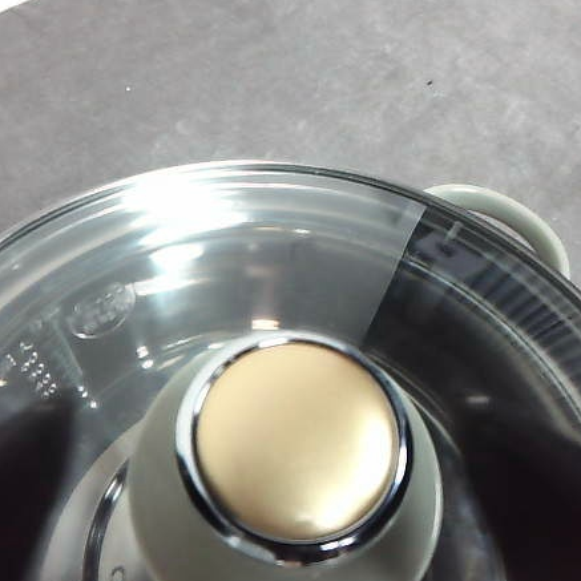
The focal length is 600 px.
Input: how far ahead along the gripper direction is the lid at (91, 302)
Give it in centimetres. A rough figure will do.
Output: About 7 centimetres
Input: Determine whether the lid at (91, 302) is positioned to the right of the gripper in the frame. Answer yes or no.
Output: No
